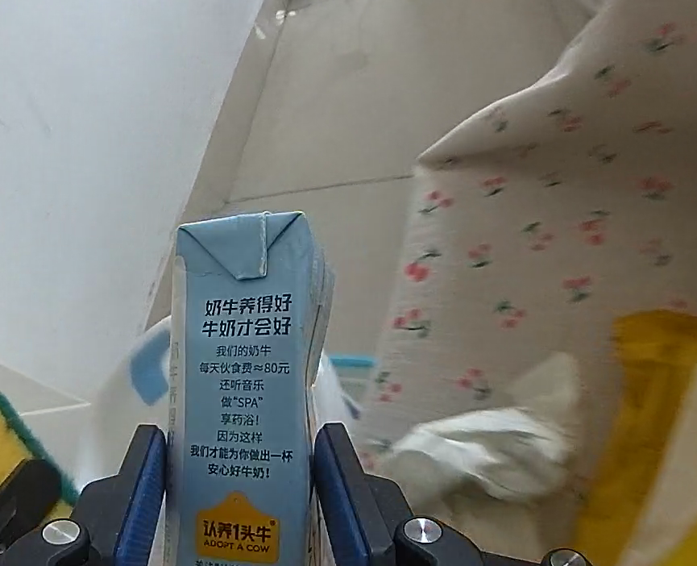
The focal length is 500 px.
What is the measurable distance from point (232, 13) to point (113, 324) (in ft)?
2.164

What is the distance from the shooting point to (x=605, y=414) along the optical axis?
6.83 inches

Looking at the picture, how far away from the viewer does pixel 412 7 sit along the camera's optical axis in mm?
893

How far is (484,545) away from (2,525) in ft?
0.508

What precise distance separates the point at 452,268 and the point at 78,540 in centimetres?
19.0

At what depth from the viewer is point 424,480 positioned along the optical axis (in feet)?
0.472

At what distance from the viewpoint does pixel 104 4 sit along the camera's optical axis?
557mm

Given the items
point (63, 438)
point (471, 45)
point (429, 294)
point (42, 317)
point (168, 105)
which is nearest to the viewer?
point (429, 294)

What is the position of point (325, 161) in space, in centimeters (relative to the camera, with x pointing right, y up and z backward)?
(-3.1, 18.8, -75.7)

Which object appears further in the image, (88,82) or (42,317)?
(88,82)

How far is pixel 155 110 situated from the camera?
656 millimetres

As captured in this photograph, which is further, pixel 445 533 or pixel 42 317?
pixel 42 317

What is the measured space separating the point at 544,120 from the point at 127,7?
0.655 meters

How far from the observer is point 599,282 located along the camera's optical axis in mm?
199

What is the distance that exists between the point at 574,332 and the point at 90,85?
610 millimetres

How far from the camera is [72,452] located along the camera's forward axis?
382mm

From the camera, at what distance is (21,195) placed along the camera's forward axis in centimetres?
44.9

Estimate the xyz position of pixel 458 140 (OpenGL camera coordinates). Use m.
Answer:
(0.059, 0.073, -0.248)

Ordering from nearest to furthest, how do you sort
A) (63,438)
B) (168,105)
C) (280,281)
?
1. (280,281)
2. (63,438)
3. (168,105)

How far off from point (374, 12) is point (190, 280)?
0.991 meters

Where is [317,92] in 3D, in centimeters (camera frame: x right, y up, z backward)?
(-4.5, 34.4, -85.3)

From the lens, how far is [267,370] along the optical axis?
106mm

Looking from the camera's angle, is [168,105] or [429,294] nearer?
[429,294]
